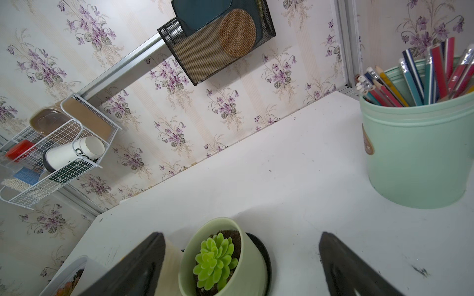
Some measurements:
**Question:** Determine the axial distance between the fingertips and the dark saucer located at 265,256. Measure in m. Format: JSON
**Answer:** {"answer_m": 0.104}

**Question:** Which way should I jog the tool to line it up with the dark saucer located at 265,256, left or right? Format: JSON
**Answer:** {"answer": "right"}

